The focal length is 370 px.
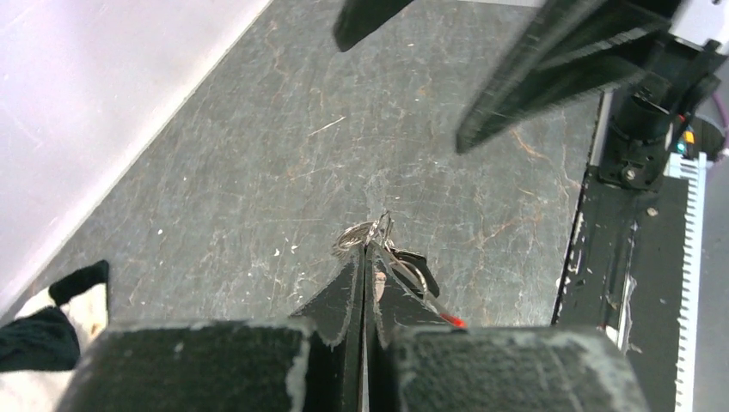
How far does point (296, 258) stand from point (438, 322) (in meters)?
0.45

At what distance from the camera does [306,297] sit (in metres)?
0.47

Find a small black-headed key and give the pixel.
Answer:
(423, 269)

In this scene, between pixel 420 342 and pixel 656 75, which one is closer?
pixel 420 342

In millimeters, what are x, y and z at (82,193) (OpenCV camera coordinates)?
(-482, -23, 614)

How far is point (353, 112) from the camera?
621 millimetres

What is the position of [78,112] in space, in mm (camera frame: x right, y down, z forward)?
(-463, -150, 583)

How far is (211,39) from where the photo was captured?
0.77m

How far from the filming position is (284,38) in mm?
762

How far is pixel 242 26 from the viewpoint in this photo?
2.651 ft

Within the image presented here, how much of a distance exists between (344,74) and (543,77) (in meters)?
0.58

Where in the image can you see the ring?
[354, 234]

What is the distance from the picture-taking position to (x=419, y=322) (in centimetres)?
7.5

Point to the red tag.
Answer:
[456, 322]

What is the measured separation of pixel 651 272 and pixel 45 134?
2.736ft

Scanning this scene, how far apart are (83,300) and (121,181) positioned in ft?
0.71

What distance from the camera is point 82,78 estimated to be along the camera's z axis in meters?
0.58

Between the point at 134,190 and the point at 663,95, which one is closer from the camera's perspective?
the point at 663,95

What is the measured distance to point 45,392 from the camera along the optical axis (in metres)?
0.39

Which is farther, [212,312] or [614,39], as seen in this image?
[212,312]
